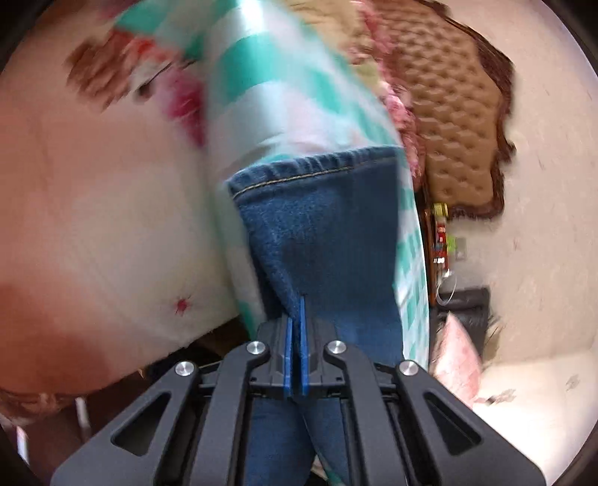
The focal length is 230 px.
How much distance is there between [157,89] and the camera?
17.8cm

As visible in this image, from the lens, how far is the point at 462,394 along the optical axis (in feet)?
2.585

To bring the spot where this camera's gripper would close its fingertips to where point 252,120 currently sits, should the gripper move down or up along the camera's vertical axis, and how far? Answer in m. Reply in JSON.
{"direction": "up", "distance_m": 0.122}

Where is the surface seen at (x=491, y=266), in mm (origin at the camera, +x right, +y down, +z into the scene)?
(1446, 155, 1271)

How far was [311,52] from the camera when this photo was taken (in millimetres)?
197

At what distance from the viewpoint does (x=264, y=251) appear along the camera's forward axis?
0.130 m

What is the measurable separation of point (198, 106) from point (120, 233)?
0.557 feet

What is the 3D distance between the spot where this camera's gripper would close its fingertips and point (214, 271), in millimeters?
150

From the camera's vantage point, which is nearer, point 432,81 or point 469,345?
point 469,345

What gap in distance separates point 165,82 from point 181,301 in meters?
0.253

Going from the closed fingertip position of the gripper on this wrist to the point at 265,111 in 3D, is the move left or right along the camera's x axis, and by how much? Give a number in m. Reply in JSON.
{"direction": "left", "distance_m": 0.022}

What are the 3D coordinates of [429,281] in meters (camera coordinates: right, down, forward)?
(0.783, 0.215, 1.205)

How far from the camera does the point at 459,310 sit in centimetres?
123.5

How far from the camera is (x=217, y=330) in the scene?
269mm

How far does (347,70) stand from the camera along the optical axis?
0.301 metres

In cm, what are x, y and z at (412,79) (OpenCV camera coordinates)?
(82.3, -120.0, 119.2)

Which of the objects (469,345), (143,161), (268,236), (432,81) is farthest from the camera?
(432,81)

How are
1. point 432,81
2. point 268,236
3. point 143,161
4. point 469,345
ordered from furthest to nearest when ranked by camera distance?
point 432,81, point 469,345, point 143,161, point 268,236

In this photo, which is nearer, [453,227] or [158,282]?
[158,282]

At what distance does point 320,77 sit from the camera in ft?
0.673

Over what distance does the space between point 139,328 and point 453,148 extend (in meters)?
1.735

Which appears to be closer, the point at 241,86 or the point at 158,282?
the point at 241,86

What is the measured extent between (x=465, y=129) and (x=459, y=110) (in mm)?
146

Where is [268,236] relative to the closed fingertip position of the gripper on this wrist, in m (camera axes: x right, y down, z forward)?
(-0.017, -0.040, 0.000)

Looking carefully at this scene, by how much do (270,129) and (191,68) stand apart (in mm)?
199

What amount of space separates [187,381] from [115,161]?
0.684 ft

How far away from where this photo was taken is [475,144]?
1.085 m
